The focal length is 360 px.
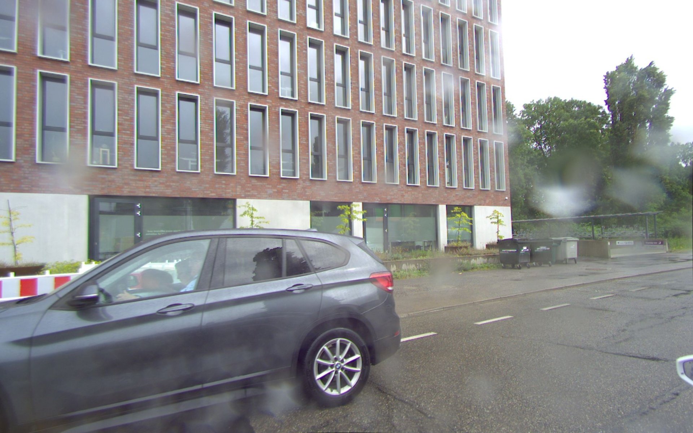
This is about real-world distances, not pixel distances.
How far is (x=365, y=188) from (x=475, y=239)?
25.9 feet

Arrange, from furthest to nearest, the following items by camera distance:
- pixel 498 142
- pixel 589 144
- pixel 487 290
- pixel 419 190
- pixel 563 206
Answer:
pixel 589 144
pixel 563 206
pixel 498 142
pixel 419 190
pixel 487 290

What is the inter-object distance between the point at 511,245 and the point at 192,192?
44.8ft

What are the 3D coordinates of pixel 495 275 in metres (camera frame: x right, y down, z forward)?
(5.29, 1.95, 12.84)

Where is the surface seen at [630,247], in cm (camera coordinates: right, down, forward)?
(2278, 220, 2874)

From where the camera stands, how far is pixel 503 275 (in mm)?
12358

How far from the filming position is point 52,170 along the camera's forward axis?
38.2 feet

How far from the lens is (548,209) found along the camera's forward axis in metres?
51.6

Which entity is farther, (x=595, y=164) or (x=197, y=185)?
(x=595, y=164)

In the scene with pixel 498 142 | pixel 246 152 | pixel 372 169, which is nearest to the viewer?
pixel 246 152

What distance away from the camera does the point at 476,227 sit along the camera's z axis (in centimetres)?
2090

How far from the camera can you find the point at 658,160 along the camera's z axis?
53.2 meters

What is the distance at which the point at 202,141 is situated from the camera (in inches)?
547

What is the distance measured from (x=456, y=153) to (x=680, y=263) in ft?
36.4

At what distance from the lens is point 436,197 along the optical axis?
19.4 metres

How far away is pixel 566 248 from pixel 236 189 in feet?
53.5

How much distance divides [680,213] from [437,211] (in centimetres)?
7932

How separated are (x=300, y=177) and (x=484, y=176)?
11982 mm

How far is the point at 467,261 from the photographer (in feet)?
52.1

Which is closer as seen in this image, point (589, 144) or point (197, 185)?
point (197, 185)

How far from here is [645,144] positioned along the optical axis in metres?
53.0

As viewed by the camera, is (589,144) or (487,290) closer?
(487,290)

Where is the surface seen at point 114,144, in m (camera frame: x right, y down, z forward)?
(-8.22, -2.53, 12.47)
